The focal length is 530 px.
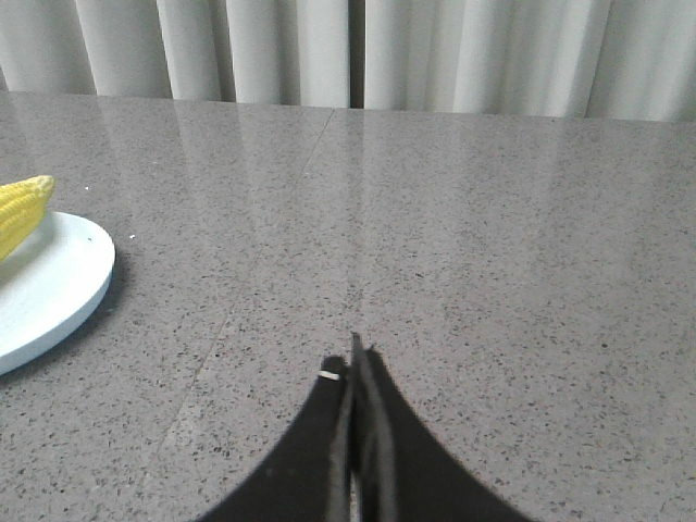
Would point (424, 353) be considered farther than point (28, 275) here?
No

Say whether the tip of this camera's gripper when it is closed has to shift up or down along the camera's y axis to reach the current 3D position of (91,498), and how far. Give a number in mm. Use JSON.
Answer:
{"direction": "down", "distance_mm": 82}

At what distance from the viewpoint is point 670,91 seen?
0.640 m

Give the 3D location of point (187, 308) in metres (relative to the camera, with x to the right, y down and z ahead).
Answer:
(-0.105, 0.040, 0.359)

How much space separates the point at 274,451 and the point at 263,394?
0.227 m

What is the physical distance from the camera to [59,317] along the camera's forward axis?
1.136 ft

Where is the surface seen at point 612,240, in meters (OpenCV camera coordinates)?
(0.213, -0.006, 0.428)

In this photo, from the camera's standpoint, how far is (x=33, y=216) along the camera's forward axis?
0.392 m

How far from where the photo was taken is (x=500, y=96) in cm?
68.7

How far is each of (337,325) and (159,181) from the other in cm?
27.3

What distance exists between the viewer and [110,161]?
0.559 metres

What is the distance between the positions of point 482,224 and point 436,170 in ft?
0.358

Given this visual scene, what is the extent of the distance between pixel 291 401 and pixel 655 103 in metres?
0.601

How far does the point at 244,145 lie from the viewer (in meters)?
0.595

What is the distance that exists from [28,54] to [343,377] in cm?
81.9

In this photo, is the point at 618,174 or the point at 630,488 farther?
the point at 618,174

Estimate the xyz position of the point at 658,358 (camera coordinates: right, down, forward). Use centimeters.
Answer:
(18.5, 6.5, 31.9)

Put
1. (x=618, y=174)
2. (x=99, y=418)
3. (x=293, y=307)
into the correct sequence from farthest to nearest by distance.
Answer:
(x=618, y=174) > (x=293, y=307) > (x=99, y=418)

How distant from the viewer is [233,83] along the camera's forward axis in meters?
0.727

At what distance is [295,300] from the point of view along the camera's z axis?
0.365 meters

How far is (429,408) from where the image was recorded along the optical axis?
0.288 meters

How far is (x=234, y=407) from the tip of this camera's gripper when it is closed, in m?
0.191

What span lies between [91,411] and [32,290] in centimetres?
12.9

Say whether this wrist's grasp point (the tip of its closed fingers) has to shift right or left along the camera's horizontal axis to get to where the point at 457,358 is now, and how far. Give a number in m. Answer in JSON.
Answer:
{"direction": "right", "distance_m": 0.064}

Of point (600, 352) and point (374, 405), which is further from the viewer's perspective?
point (600, 352)

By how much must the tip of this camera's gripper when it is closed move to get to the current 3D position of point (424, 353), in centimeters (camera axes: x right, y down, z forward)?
(4.5, 3.2, 20.6)

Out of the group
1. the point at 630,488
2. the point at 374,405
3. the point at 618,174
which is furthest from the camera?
the point at 618,174
